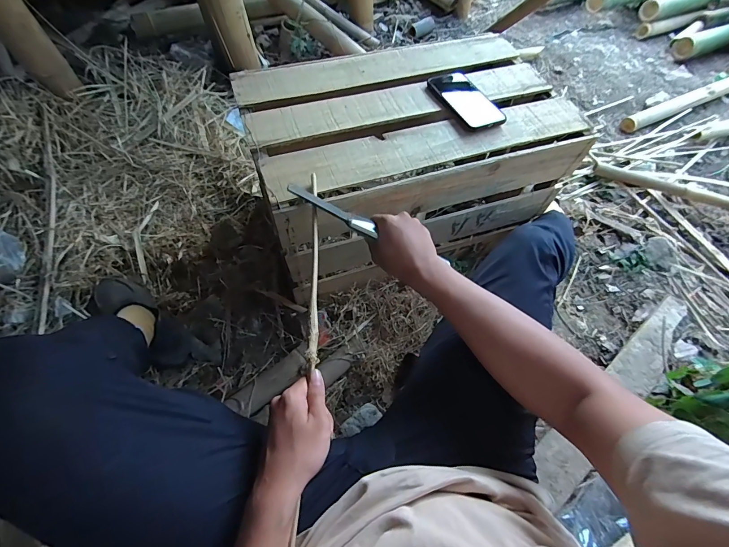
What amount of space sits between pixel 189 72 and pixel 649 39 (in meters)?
1.962

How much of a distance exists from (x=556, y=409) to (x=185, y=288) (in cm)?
79.9

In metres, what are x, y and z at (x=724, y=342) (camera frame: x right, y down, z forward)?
(0.835, 0.161, 0.801)

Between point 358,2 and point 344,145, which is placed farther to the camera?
point 358,2

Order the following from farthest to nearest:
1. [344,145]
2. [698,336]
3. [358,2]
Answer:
[358,2], [698,336], [344,145]

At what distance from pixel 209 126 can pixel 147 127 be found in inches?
6.76

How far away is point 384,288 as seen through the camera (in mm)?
784

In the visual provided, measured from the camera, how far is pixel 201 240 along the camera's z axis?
2.945 feet

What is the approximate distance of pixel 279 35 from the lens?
137.2cm

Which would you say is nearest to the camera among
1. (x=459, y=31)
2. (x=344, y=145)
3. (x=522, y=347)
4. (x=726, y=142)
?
(x=522, y=347)

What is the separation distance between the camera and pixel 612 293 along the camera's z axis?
0.877 metres

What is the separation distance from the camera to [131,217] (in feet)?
2.917

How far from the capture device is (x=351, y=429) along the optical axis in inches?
22.57

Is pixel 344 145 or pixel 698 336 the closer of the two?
pixel 344 145

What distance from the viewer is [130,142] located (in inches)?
38.46

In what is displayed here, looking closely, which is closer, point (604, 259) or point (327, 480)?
point (327, 480)

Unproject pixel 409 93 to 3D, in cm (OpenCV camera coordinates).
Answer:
(8.3, -33.6, 64.4)

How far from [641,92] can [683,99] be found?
0.155 metres

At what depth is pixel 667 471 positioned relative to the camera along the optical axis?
0.246 metres

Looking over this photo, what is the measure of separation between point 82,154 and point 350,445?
3.462ft

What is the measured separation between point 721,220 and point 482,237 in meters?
0.762

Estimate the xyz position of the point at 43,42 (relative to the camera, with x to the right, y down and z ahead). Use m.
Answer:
(-0.861, -0.620, 0.926)

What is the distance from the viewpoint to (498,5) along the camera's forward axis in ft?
5.741
